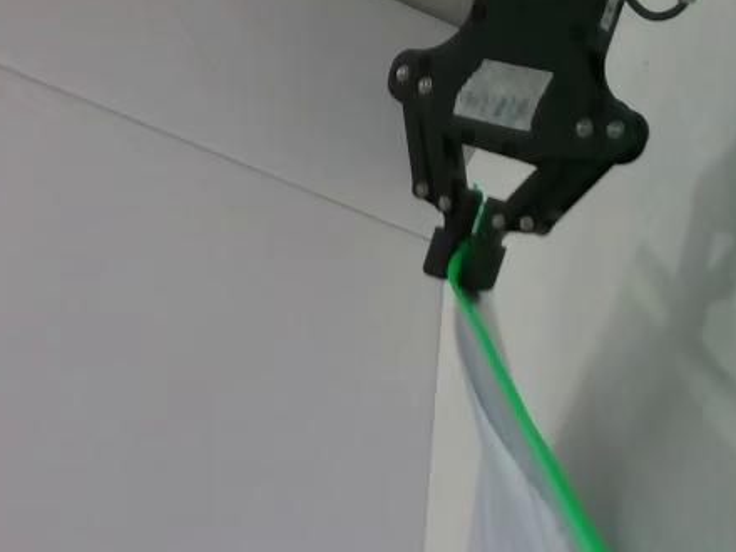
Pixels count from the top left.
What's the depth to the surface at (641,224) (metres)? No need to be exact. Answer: approx. 0.46 m
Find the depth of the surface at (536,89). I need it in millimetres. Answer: approx. 311 mm
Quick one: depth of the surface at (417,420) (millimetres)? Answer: approx. 675 mm
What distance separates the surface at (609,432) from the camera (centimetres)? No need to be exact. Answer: approx. 42 cm
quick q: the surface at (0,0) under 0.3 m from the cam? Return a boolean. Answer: false
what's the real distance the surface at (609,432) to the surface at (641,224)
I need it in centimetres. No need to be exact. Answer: approx. 10 cm
